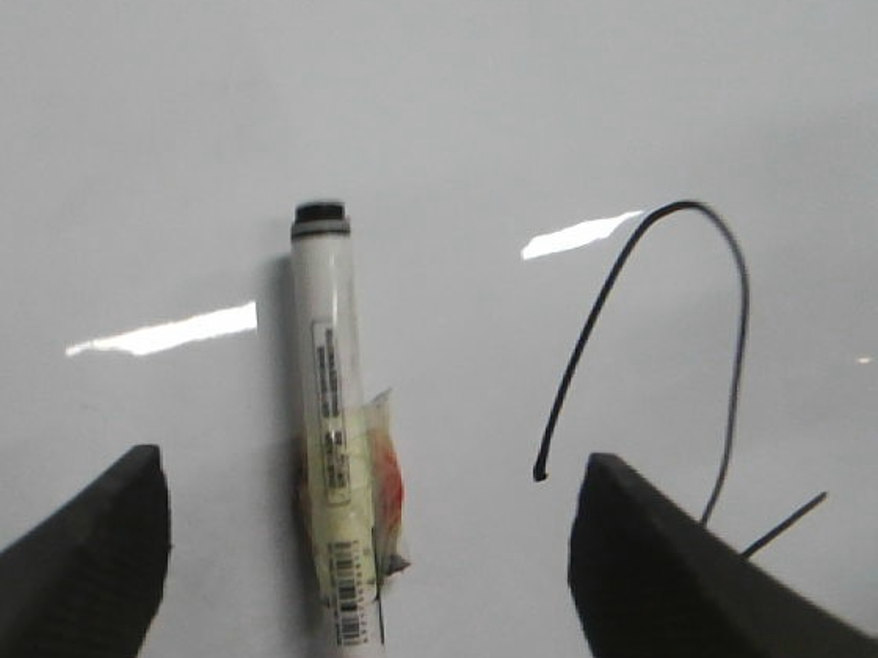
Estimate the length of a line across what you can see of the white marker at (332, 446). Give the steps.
Physical size ≈ 1.5 cm
Edges: (306, 449), (368, 444)
Size in the image = √((368 - 306)² + (449 - 444)²) = 62 px
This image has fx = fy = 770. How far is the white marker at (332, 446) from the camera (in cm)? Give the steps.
Depth = focal length × physical size / size in the image = 770 × 1.5 / 62 = 18.6 cm
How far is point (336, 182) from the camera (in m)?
0.22
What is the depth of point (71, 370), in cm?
18.4
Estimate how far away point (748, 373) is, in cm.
28.2
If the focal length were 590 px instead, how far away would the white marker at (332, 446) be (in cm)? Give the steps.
Depth = focal length × physical size / size in the image = 590 × 1.5 / 62 = 14.3 cm
